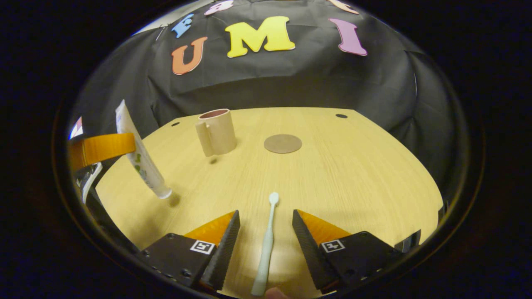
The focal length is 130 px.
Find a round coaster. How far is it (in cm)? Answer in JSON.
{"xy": [283, 143], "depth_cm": 34.3}
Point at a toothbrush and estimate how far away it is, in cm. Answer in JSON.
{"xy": [274, 202], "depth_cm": 18.1}
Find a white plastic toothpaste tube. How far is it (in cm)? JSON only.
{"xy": [159, 189], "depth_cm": 15.4}
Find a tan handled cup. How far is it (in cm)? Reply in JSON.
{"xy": [215, 129], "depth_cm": 27.9}
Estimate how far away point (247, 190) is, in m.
0.218
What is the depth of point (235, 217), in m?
0.125
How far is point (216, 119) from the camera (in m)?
0.266
